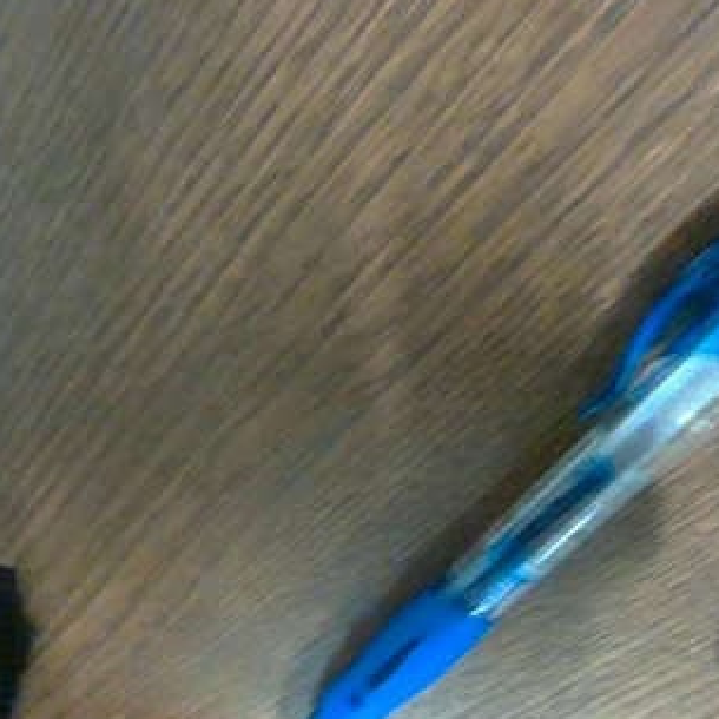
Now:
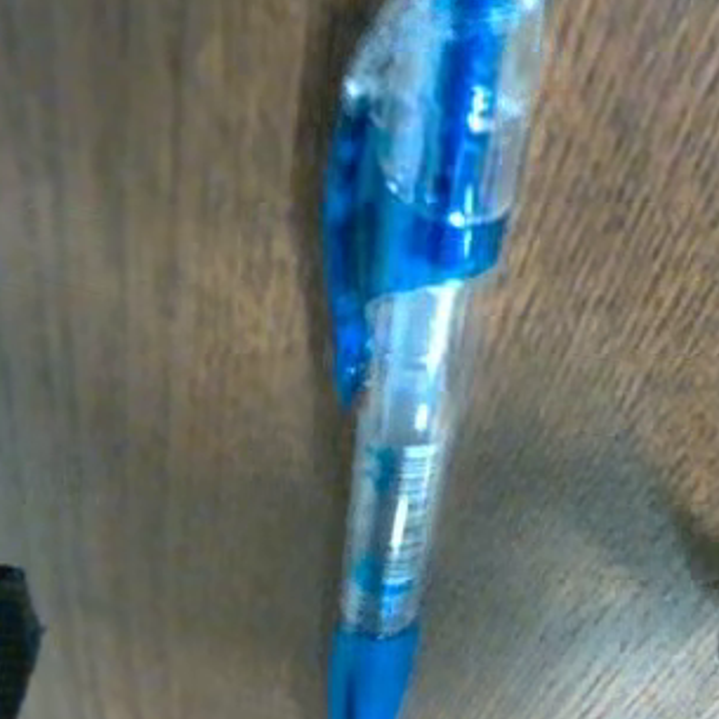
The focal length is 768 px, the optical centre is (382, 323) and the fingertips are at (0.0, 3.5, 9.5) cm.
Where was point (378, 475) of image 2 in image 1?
[584, 476]
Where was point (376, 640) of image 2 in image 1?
[466, 614]
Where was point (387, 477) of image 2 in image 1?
[592, 483]
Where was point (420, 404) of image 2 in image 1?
[655, 441]
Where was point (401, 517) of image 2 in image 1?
[575, 519]
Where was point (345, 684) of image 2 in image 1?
[403, 644]
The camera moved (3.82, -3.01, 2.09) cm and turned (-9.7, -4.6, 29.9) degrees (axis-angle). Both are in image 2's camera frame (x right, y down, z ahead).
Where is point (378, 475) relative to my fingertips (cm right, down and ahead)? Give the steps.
Same point in image 1: (584, 476)
Lens distortion: small
With the camera's turn undone = (584, 476) rotated by (9.7, 4.6, -29.9) degrees = (665, 213)
Disparity in x = 665 - 378 = 287 px
Pixels from centre = 665 - 382 = 283 px
Depth = (focal length * move right - pixels from centre * move ahead) / disparity = (768 * 3.82 - 283 * 2.09) / 287 = (2933.76 - 591.47) / 287 = 2342.29 / 287 = 8.2 cm
Right of the camera = (x - centre x) * depth / focal length = (378 - 382) * 8.2 / 768 = 0.0 cm
Down from the camera = (y - centre y) * depth / focal length = (475 - 323) * 8.2 / 768 = 1.6 cm
From the fingertips = (right, down, depth) - fingertips = (0.0, 1.6, 8.2) - (0.0, 3.5, 9.5) = (0.0, -1.9, -1.3) cm
Between the fingers? no
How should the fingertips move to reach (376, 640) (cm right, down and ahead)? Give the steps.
Same point in image 1: (466, 614)
Lens distortion: small
With the camera's turn undone = (466, 614) rotated by (9.7, 4.6, -29.9) degrees = (621, 390)
Disparity in y = 390 - 640 = -250 px
Pixels from centre = 390 - 323 = 67 px
Depth = (focal length * move down - pixels from centre * move ahead) / disparity = (768 * (-3.01) - 67 * 2.09) / (-250) = (-2311.68 - 140.03) / (-250) = -2451.71 / (-250) = 9.8 cm
Right of the camera = (x - centre x) * depth / focal length = (376 - 382) * 9.8 / 768 = -0.1 cm
Down from the camera = (y - centre y) * depth / focal length = (640 - 323) * 9.8 / 768 = 4.0 cm
From the fingertips = (right, down, depth) - fingertips = (-0.1, 4.0, 9.8) - (0.0, 3.5, 9.5) = (-0.1, 0.5, 0.3) cm
Between the fingers? yes
